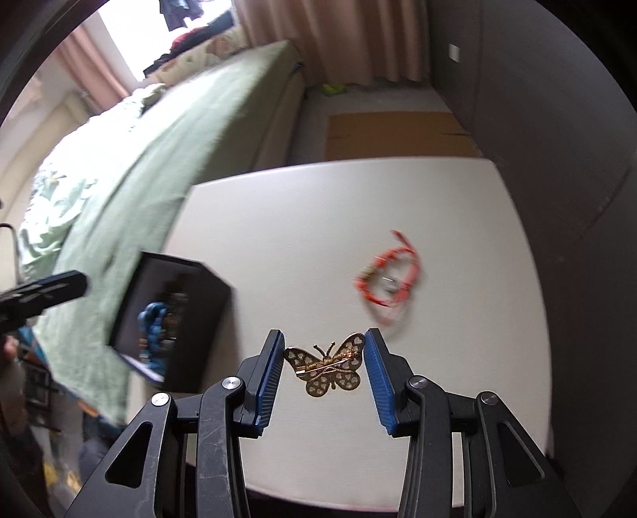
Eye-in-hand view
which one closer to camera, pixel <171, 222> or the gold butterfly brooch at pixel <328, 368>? the gold butterfly brooch at pixel <328, 368>
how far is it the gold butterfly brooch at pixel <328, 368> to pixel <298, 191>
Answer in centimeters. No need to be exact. 22 centimeters
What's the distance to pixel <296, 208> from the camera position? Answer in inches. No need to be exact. 11 inches
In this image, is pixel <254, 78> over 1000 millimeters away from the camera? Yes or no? no
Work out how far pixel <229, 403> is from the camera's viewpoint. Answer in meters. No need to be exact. 0.07 meters
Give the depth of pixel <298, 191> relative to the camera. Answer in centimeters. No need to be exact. 28 centimeters
